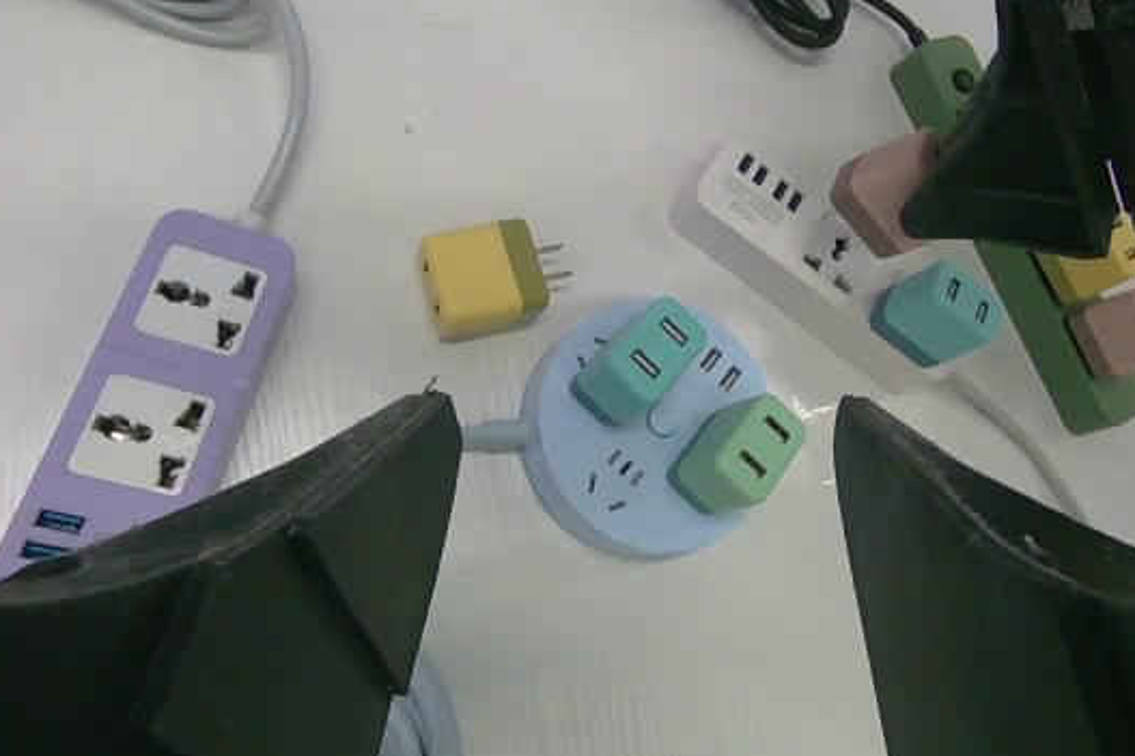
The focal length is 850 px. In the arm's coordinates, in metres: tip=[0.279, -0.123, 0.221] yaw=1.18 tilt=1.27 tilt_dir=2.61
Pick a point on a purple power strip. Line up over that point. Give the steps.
Purple power strip: pixel (143, 440)
Going straight down, the gripper lands at: (443, 523)
Offset right in the picture ≈ -0.105 m
Offset up in the picture ≈ 0.017 m
Picture right, in the arm's axes = (cos(yaw), sin(yaw)) = (cos(1.18), sin(1.18)) = (0.381, 0.925)
Picture up, in the arm's axes = (-sin(yaw), cos(yaw)) = (-0.925, 0.381)
Move = offset right × picture right + offset up × picture up = -0.105 × (0.381, 0.925) + 0.017 × (-0.925, 0.381) = (-0.056, -0.091) m
Goal = tip + move = (0.279, -0.123) + (-0.056, -0.091) = (0.223, -0.214) m
Length of the move = √((-0.056)² + (-0.091)²) = 0.107 m
Lined up before the move (within 0.02 m)? 0.107 ≥ 0.02, so no
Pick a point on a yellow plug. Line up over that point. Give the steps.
Yellow plug: pixel (487, 285)
Going straight down, the gripper lands at: (443, 523)
Offset right in the picture ≈ 0.004 m
Offset up in the picture ≈ 0.092 m
Picture right, in the arm's axes = (cos(yaw), sin(yaw)) = (cos(1.18), sin(1.18)) = (0.381, 0.925)
Picture up, in the arm's axes = (-sin(yaw), cos(yaw)) = (-0.925, 0.381)
Move = offset right × picture right + offset up × picture up = 0.004 × (0.381, 0.925) + 0.092 × (-0.925, 0.381) = (-0.084, 0.039) m
Goal = tip + move = (0.279, -0.123) + (-0.084, 0.039) = (0.195, -0.084) m
Length of the move = √((-0.084)² + 0.039²) = 0.093 m
Lined up before the move (within 0.02 m)? 0.093 ≥ 0.02, so no
